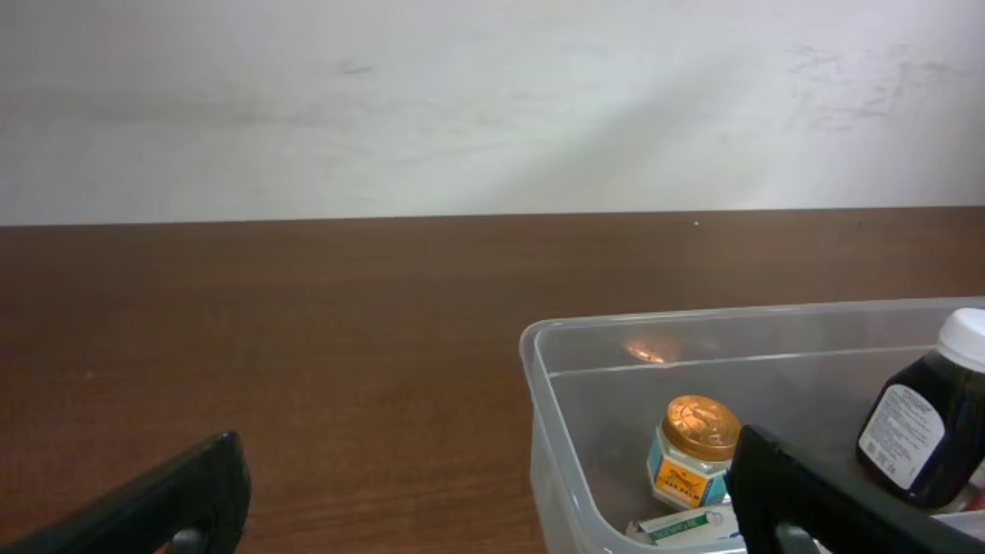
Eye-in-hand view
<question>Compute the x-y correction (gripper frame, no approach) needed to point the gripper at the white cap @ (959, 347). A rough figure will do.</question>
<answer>To center the white cap @ (959, 347) on the tool axis, the gripper moves 23 cm right and 7 cm down.</answer>
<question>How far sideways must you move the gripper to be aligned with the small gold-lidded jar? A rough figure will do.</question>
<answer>I need to move sideways to line up with the small gold-lidded jar, and the move is 10 cm right.</answer>
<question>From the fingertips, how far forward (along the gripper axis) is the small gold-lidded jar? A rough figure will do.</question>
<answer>Along the tool axis, the small gold-lidded jar sits beyond the tool tip by 12 cm.</answer>
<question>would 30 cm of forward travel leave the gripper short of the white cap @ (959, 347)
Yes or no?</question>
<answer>No.</answer>
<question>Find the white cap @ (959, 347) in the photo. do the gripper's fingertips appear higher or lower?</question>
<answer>The gripper's fingertips are lower in the photo.</answer>
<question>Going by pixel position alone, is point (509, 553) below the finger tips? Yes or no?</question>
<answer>Yes.</answer>
